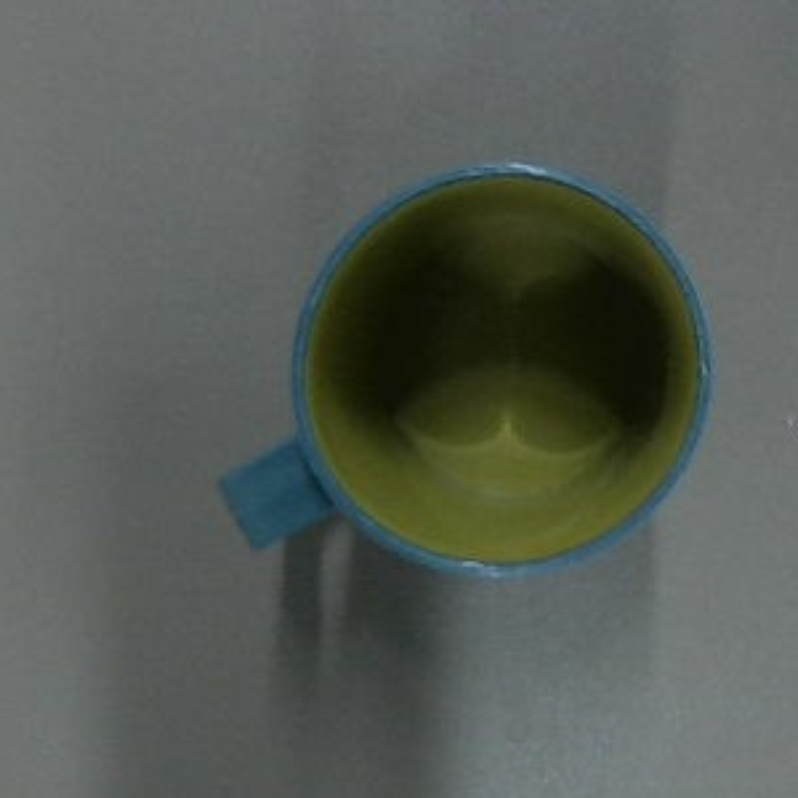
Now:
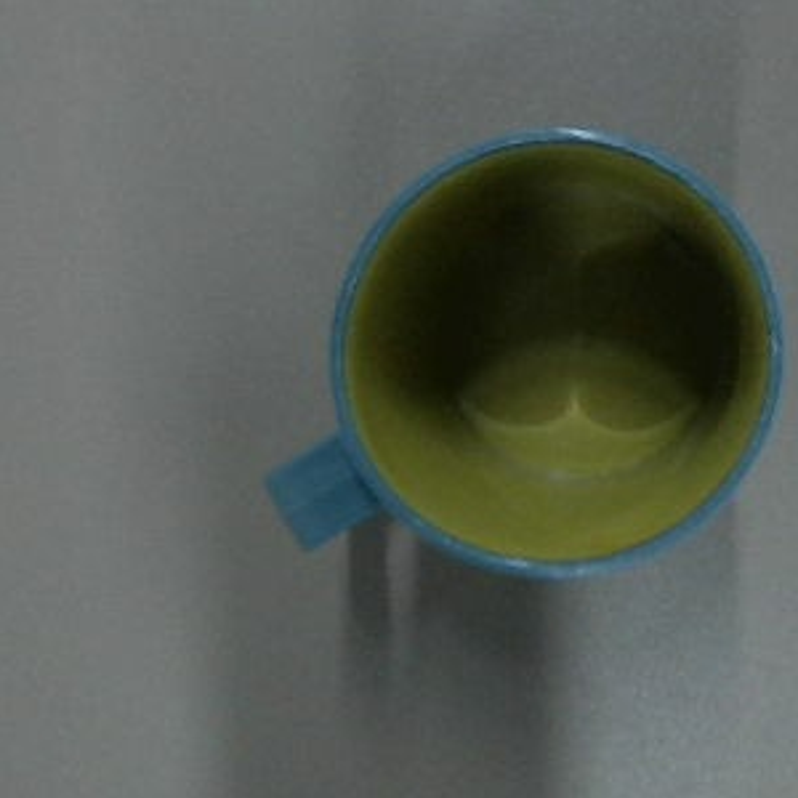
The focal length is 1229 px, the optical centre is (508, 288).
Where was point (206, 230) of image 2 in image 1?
[159, 247]
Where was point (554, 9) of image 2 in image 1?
[502, 55]
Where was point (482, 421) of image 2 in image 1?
[420, 440]
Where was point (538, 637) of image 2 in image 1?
[464, 647]
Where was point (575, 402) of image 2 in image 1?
[508, 425]
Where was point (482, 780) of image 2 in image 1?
[405, 785]
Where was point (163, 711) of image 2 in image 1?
[95, 714]
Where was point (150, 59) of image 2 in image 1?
[112, 82]
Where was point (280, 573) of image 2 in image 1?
[217, 580]
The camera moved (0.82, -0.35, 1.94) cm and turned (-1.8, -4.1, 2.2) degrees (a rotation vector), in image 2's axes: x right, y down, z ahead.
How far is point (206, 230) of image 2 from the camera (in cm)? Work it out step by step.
Match in image 1: (159, 247)
Lens distortion: small
Without the rotation = (159, 247) rotated by (1.8, 4.1, -2.2) degrees = (250, 221)
Shift in x = 250 - 206 = 44 px
Pixels from centre = 250 - 508 = -258 px
Depth = (focal length · move right - pixels from centre · move ahead) / shift = (1229 · 0.82 - (-258) · 1.94) / 44 = (1007.78 - (-500.52)) / 44 = 1508.3 / 44 = 34.3 cm
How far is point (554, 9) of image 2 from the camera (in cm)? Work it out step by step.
Match in image 1: (502, 55)
Lens distortion: small
Without the rotation = (502, 55) rotated by (1.8, 4.1, -2.2) degrees = (581, 13)
Shift in x = 581 - 554 = 27 px
Pixels from centre = 581 - 508 = 73 px
Depth = (focal length · move right - pixels from centre · move ahead) / shift = (1229 · 0.82 - 73 · 1.94) / 27 = (1007.78 - 141.62) / 27 = 866.16 / 27 = 32.1 cm
